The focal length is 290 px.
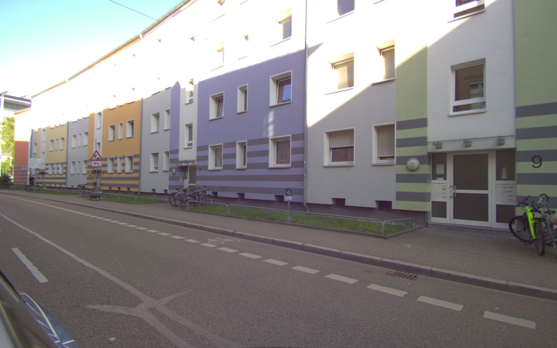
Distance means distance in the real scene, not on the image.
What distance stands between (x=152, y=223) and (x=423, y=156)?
9.55m

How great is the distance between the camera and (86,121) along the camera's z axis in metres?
29.1

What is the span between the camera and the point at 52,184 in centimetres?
3437

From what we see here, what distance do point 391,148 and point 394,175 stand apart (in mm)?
989

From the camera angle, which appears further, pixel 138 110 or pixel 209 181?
pixel 138 110

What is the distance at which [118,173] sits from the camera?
79.8 feet

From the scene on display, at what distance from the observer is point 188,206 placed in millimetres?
13422

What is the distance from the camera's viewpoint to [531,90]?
7225mm

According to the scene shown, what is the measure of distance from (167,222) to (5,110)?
289 ft

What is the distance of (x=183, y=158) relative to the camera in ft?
59.0

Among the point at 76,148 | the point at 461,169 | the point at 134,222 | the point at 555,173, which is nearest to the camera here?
the point at 555,173

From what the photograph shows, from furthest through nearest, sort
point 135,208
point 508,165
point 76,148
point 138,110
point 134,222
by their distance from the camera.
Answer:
point 76,148 → point 138,110 → point 135,208 → point 134,222 → point 508,165

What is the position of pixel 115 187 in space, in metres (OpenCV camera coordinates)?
(-13.36, 1.15, 24.33)

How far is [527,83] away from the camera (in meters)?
7.31

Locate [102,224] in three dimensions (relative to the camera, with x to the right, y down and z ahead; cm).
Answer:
(-584, 168, 985)

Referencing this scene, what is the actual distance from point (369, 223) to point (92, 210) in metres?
13.8

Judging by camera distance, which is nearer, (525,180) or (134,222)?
(525,180)

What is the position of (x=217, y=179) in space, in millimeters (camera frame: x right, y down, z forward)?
(-3072, 346, 15561)

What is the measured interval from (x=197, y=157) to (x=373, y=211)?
10.7m

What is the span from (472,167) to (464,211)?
1.27 meters

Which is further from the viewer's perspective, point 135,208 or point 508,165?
point 135,208

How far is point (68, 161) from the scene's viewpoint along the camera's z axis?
1259 inches

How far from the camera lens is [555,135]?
6.94 m
